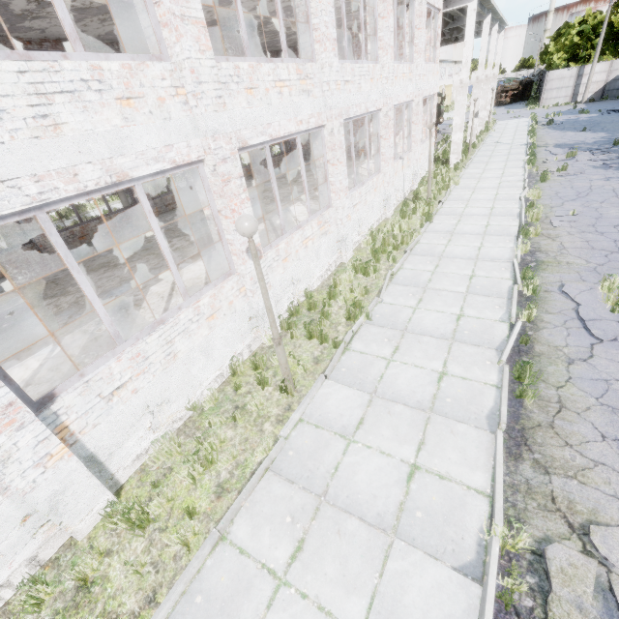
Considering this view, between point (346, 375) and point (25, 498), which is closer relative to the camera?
point (25, 498)

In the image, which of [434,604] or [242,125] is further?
[242,125]

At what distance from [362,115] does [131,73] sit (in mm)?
8198

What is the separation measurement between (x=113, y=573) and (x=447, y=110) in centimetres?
6852

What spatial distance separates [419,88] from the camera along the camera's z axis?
14195mm

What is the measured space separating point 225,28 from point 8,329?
14520mm

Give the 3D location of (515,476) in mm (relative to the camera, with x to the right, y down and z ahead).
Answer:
(2796, 2259, 4191)

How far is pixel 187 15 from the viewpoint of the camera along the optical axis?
4.39 metres

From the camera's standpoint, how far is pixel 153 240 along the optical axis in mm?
11906

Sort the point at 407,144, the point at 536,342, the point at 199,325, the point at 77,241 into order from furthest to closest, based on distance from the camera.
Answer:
the point at 407,144 → the point at 77,241 → the point at 536,342 → the point at 199,325

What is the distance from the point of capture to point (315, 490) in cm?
443

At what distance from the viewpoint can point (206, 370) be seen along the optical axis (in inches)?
241

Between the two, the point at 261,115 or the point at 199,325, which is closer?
the point at 199,325

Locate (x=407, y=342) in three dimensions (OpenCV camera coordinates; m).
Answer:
(2.13, 0.72, 6.72)

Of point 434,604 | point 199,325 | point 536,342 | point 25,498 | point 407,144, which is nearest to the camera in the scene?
point 434,604

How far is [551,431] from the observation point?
4625 millimetres

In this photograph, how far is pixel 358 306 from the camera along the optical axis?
317 inches

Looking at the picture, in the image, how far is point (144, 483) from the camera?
16.2 ft

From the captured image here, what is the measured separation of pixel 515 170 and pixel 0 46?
2213 cm

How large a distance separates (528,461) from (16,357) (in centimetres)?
937

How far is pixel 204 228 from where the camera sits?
12.2 metres

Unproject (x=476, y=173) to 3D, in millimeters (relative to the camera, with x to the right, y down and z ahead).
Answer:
(9391, -7649, 17422)

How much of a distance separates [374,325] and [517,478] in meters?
3.95
